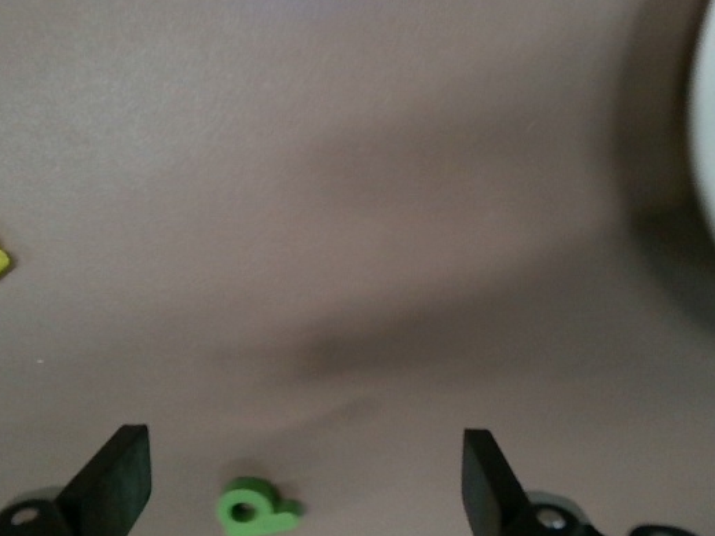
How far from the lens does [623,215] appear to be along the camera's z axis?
0.629 ft

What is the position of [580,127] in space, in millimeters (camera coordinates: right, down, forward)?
(77, -49, 184)

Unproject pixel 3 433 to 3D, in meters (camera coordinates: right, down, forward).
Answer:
(-0.153, 0.072, 0.227)

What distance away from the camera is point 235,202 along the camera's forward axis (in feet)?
0.640

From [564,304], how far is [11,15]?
0.738 feet

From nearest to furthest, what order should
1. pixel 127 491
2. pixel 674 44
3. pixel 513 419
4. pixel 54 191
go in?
pixel 127 491, pixel 674 44, pixel 54 191, pixel 513 419

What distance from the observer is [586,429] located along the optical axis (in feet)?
0.716

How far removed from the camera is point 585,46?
0.577ft

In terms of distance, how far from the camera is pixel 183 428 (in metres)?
0.224

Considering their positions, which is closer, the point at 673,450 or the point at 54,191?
the point at 54,191

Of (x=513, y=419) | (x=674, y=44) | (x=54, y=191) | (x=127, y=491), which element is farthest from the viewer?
(x=513, y=419)

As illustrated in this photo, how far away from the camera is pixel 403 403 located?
21.7 cm

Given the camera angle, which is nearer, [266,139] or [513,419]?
[266,139]

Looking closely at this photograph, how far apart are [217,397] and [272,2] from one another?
152mm

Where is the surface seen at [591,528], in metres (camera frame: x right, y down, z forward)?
(0.046, 0.052, 0.108)

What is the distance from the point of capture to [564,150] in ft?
0.611

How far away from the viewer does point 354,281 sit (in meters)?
0.203

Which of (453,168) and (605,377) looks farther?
(605,377)

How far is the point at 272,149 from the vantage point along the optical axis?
0.621 ft

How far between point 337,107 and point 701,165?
0.382 feet

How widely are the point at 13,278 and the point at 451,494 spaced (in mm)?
200

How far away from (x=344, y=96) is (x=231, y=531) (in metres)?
0.184

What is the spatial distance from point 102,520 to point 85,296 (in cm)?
10.9
